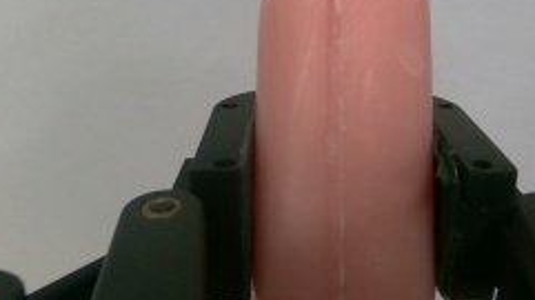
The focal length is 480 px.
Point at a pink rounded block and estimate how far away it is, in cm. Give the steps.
Location: (342, 256)
Edge pixels: (256, 182), (431, 182)
Span in the image = 431 − 256 = 175 px
Actual span ≈ 3.2 cm
Depth = focal length × actual span ÷ span in the image = 480 × 3.2 ÷ 175 = 8.8 cm
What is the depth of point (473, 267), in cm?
8.3
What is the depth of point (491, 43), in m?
0.180
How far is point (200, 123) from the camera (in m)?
0.163
